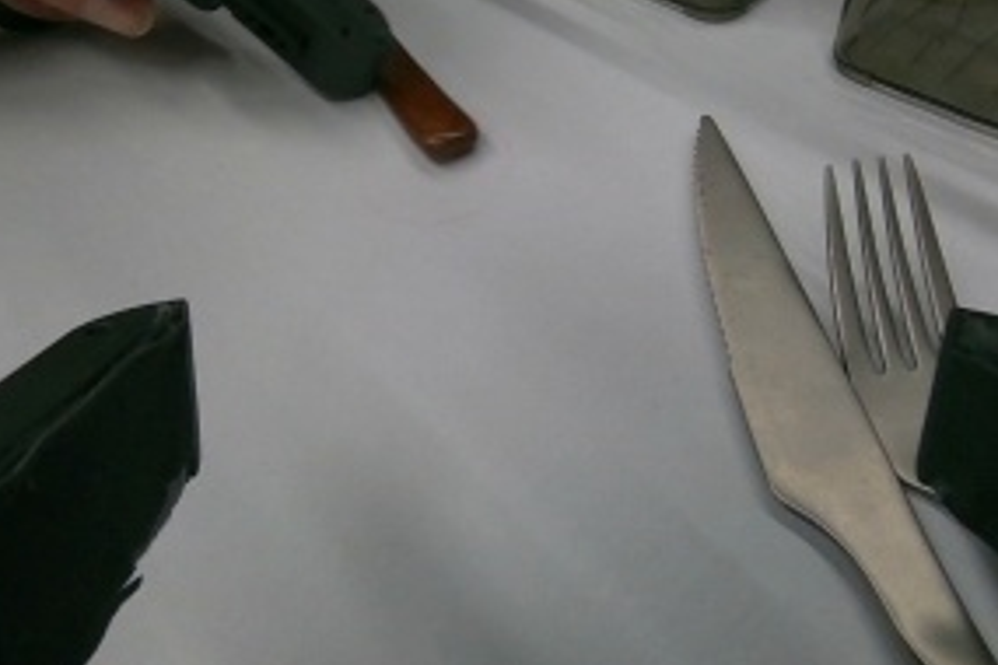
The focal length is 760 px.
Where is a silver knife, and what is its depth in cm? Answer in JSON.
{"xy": [831, 481], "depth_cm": 12.8}
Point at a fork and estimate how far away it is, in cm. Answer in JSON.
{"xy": [891, 320], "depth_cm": 14.9}
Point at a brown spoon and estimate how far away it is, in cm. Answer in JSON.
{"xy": [435, 120], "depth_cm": 19.5}
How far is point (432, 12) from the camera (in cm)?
24.0
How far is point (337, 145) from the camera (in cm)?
20.5
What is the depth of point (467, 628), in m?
0.124
